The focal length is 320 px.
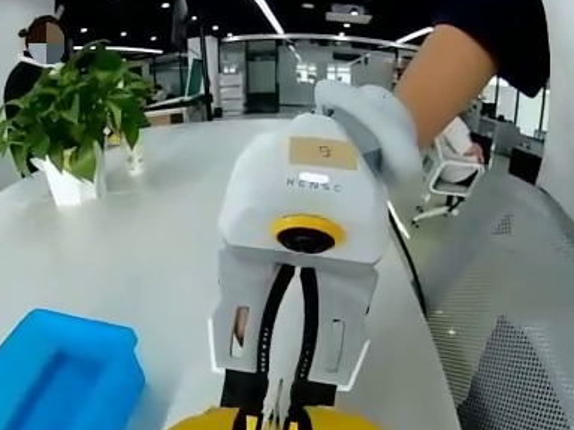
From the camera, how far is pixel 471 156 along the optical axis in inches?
69.95

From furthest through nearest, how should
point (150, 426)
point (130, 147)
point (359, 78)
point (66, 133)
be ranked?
point (359, 78), point (130, 147), point (66, 133), point (150, 426)

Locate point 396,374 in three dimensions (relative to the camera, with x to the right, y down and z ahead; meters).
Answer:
(0.092, 0.126, 0.222)

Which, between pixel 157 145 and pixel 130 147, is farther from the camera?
pixel 157 145

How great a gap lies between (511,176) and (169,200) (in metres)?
0.54

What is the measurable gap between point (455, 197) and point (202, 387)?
2377 mm

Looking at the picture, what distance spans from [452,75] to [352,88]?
0.547 ft

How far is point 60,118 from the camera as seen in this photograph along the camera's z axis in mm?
448

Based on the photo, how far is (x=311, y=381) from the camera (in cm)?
13.8

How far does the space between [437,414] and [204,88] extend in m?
2.01

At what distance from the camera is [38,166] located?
0.53 meters

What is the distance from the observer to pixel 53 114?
0.43 meters

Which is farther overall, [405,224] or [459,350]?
[405,224]

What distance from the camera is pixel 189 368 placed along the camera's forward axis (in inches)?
8.91

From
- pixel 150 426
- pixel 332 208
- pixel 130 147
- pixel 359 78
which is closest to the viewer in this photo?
pixel 332 208

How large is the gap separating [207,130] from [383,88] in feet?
4.50

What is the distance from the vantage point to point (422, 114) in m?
0.23

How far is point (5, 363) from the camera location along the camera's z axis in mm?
156

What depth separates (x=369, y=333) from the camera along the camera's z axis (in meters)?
0.27

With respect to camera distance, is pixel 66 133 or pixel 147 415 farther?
pixel 66 133

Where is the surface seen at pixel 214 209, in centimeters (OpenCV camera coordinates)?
(-12.2, -1.1, 52.4)

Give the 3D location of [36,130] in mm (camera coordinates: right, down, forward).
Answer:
(-450, -181, 433)

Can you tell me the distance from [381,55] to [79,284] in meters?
6.44
